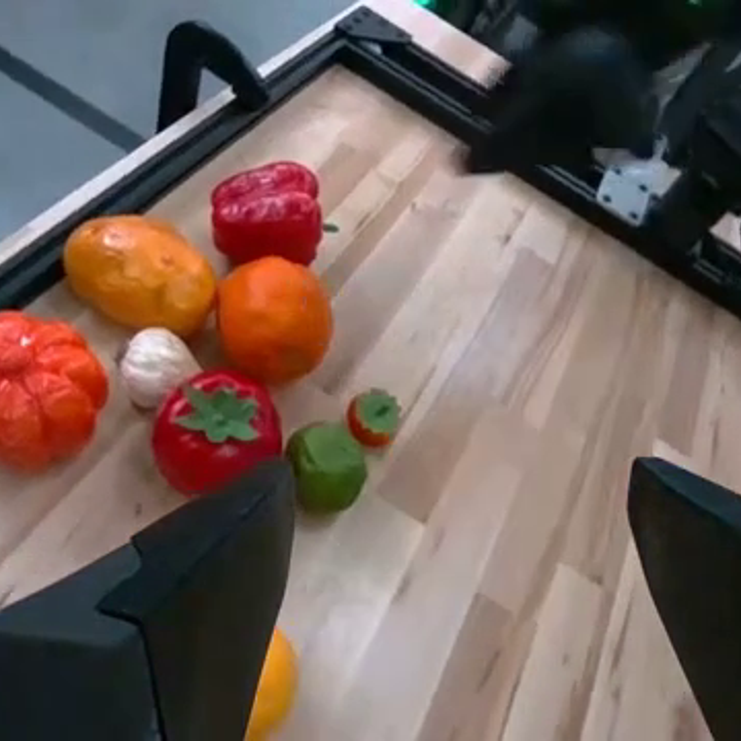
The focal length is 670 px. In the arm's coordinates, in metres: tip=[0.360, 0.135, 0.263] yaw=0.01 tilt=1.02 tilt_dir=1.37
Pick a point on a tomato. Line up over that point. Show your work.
Tomato: pixel (215, 435)
Where the gripper would land: (248, 736)
Error right in the image ≈ -0.043 m
Error up in the image ≈ 0.121 m
Image right, in the arm's axes = (cos(yaw), sin(yaw)) = (cos(0.01), sin(0.01)) = (1.000, 0.010)
Image up, in the arm's axes = (-sin(yaw), cos(yaw)) = (-0.010, 1.000)
Move = error right · image right + error up · image up = -0.043 · (1.000, 0.010) + 0.121 · (-0.010, 1.000) = (-0.044, 0.121) m
New position = tip + move = (0.360, 0.135) + (-0.044, 0.121) = (0.316, 0.256) m
Distance to move = √((-0.044)² + 0.121²) = 0.129 m
Lined up already (within 0.02 m)? 0.129 ≥ 0.02, so no
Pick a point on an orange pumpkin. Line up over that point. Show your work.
Orange pumpkin: pixel (15, 387)
Where the gripper would land: (248, 736)
Error right in the image ≈ -0.137 m
Error up in the image ≈ 0.131 m
Image right, in the arm's axes = (cos(yaw), sin(yaw)) = (cos(0.01), sin(0.01)) = (1.000, 0.010)
Image up, in the arm's axes = (-sin(yaw), cos(yaw)) = (-0.010, 1.000)
Move = error right · image right + error up · image up = -0.137 · (1.000, 0.010) + 0.131 · (-0.010, 1.000) = (-0.138, 0.130) m
New position = tip + move = (0.360, 0.135) + (-0.138, 0.130) = (0.222, 0.265) m
Distance to move = √((-0.138)² + 0.130²) = 0.190 m
Lined up already (within 0.02 m)? 0.190 ≥ 0.02, so no
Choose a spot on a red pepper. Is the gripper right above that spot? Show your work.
Red pepper: pixel (266, 198)
Where the gripper would land: (248, 736)
Error right in the image ≈ -0.041 m (measured parallel to the ground, though from here the point appears right of the landing spot)
Error up in the image ≈ 0.300 m
Image right, in the arm's axes = (cos(yaw), sin(yaw)) = (cos(0.01), sin(0.01)) = (1.000, 0.010)
Image up, in the arm's axes = (-sin(yaw), cos(yaw)) = (-0.010, 1.000)
Move = error right · image right + error up · image up = -0.041 · (1.000, 0.010) + 0.300 · (-0.010, 1.000) = (-0.044, 0.300) m
New position = tip + move = (0.360, 0.135) + (-0.044, 0.300) = (0.316, 0.435) m
Distance to move = √((-0.044)² + 0.300²) = 0.303 m
Lined up (within 0.02 m)? 0.303 ≥ 0.02, so no
